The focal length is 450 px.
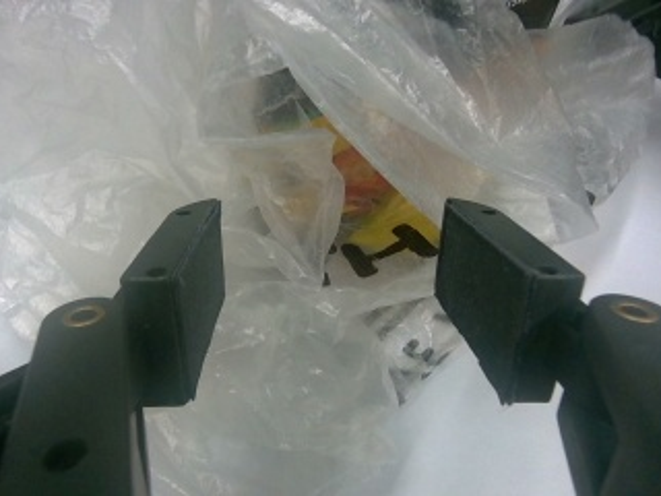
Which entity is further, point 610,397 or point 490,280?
point 490,280

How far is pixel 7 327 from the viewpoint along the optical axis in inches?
5.43

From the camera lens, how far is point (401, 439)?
14.3 centimetres

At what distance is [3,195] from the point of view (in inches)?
6.49

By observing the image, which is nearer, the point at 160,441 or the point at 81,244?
the point at 160,441

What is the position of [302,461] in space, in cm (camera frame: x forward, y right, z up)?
(13.2, -0.8, -6.4)

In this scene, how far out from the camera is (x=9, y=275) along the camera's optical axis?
0.477 ft

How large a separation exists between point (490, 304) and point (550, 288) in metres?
0.01

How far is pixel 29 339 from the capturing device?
13.5cm

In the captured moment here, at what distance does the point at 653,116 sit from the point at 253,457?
35.3cm

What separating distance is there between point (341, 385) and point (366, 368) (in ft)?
0.04

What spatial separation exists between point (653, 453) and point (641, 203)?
0.804 feet

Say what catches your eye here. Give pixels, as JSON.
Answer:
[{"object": "plastic bag", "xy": [122, 106]}, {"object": "chip bag", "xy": [383, 220]}]

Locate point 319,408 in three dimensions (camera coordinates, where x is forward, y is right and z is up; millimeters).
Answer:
(143, -4, -51)

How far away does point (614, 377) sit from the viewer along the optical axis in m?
0.06

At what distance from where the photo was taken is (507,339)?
83mm

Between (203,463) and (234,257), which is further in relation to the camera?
(234,257)

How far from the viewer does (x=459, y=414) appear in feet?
0.50
